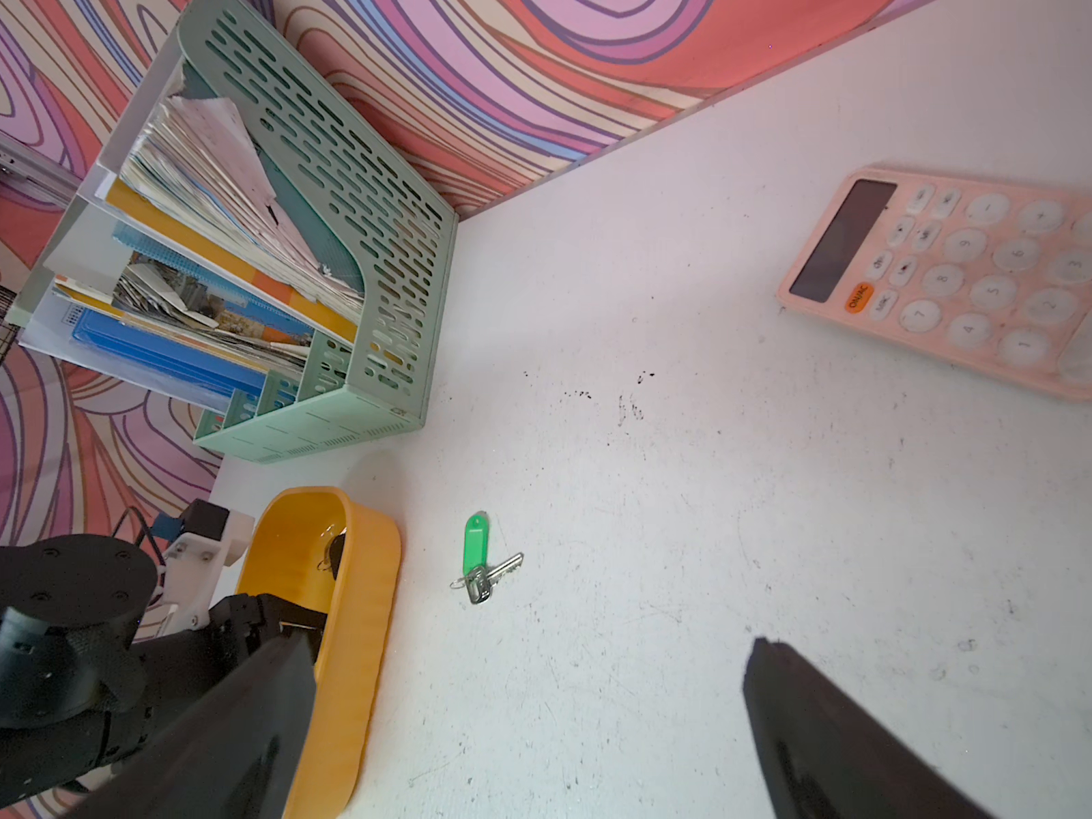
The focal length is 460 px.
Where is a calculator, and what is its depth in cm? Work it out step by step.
Position in the image: (1028, 282)
Edges: (965, 365), (1018, 186)
Span in the image = sqrt((1018 - 965)**2 + (365 - 186)**2) = 187 px
Physical span ~ 8.8 cm
Distance from the camera = focal length * physical span / span in the image = 460 * 8.8 / 187 = 21.6 cm
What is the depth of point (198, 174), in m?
0.32
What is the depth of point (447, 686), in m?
0.34
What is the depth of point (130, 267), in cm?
39.2
